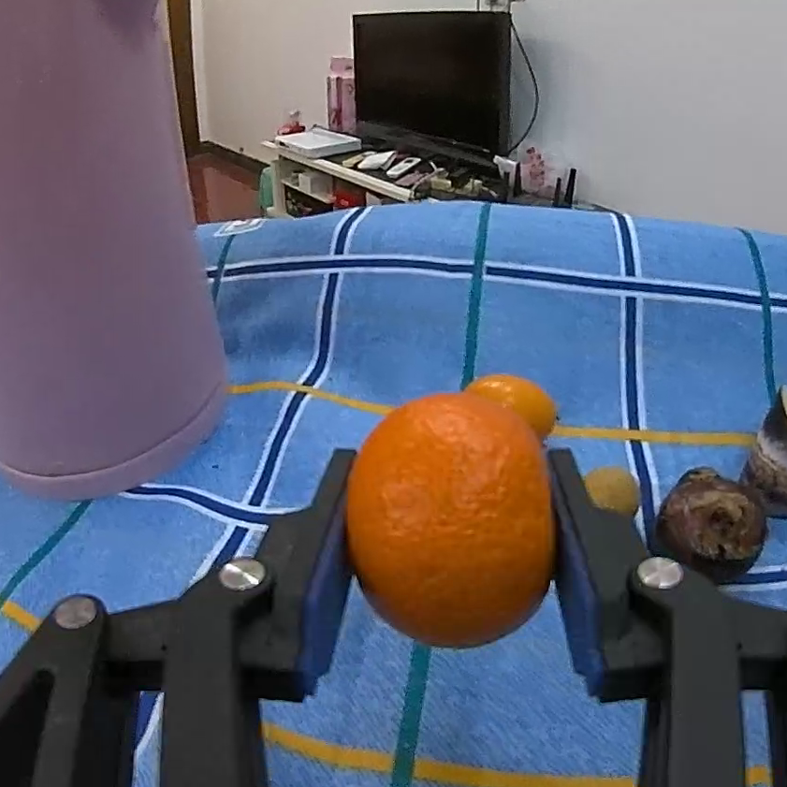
From this vantage point, how far off is the dark round fruit at (709, 524) (centimeters)?
About 17.6 centimetres from the camera.
Set the gripper width for the big orange at (449, 486): how wide is it (centimeters)?
Probably around 3.5 centimetres.
The tall lilac kettle or the big orange at (449, 486): which one is farther away from the camera?
Looks like the tall lilac kettle.
